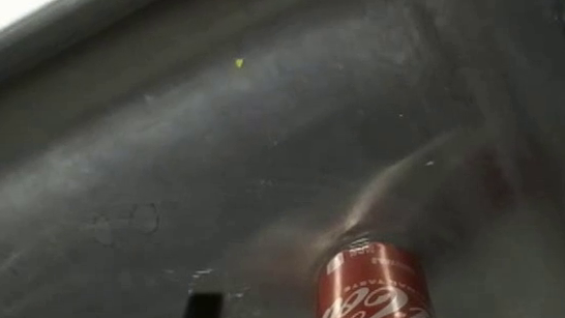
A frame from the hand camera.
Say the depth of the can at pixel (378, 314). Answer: 314mm
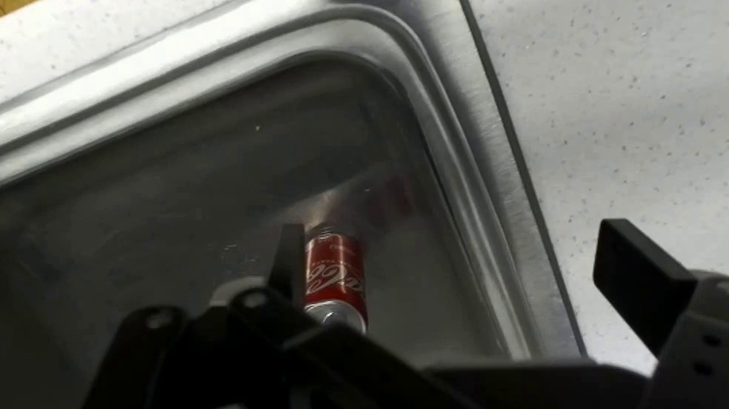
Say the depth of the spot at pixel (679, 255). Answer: 360mm
